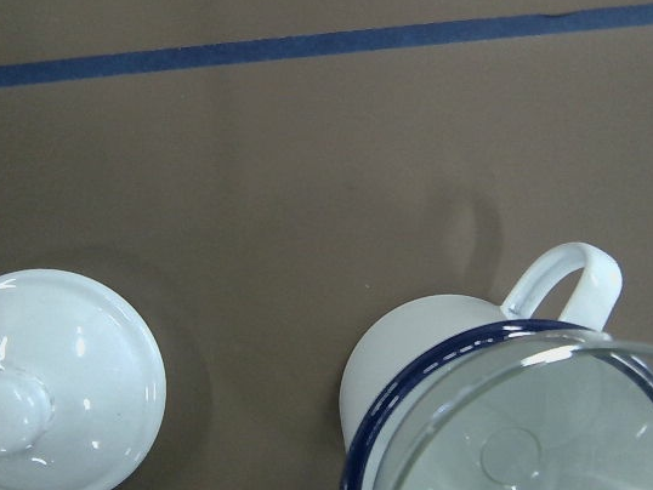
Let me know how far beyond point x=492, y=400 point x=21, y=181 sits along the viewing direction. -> roughly 8.9cm
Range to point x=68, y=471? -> roughly 24.2cm
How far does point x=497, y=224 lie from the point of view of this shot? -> roughly 25.9cm
